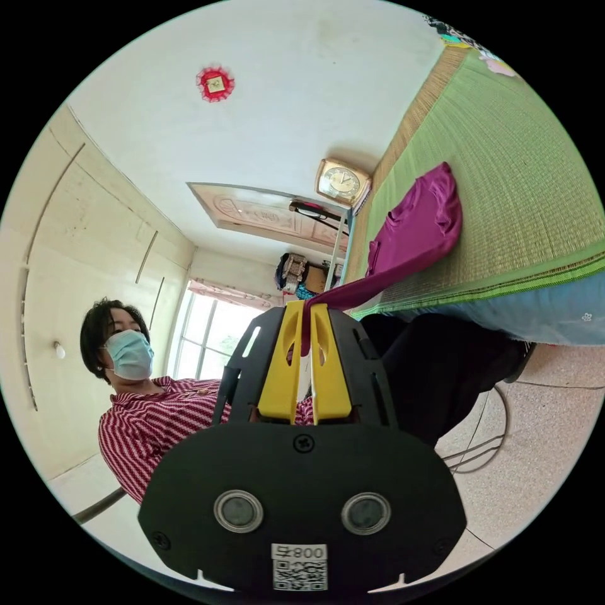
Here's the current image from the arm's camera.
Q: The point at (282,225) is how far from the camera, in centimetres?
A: 220.6 centimetres
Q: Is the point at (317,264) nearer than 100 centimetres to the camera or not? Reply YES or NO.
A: NO
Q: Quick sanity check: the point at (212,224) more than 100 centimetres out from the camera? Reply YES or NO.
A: YES
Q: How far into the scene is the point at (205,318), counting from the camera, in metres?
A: 3.594 metres
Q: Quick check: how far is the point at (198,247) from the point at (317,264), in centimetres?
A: 272.9 centimetres
